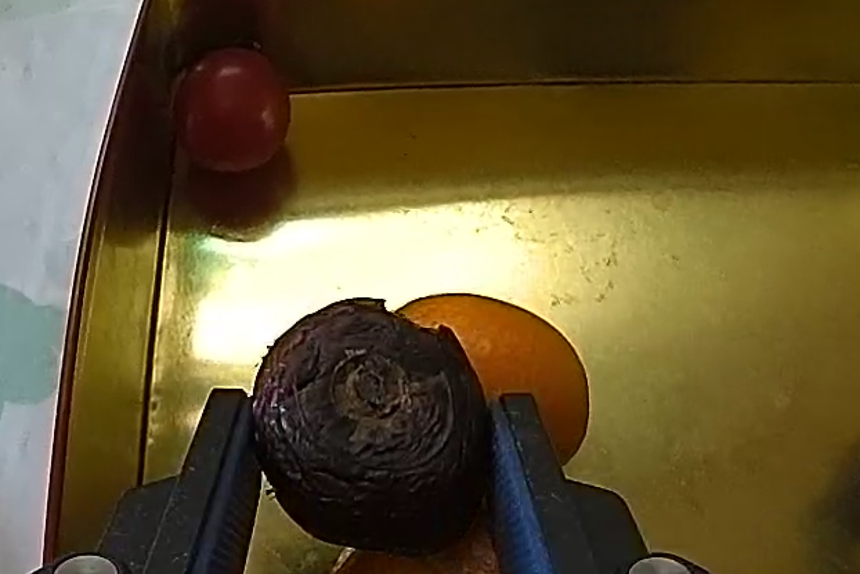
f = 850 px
> In relation to the small dark fruit at pixel (x=367, y=403), is the small red fruit at pixel (x=228, y=103) right or left in the image? Format: JSON
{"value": "left"}
> Is the small red fruit at pixel (x=228, y=103) farther from the camera or closer to it than the small dark fruit at pixel (x=367, y=403)? Format: JSON
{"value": "farther"}
> Is the small dark fruit at pixel (x=367, y=403) less than 2 centimetres wide from edge to edge? Format: JSON
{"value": false}
> In the camera image, is the small red fruit at pixel (x=228, y=103) up or down from the small dark fruit at pixel (x=367, y=403)? Format: JSON
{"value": "up"}
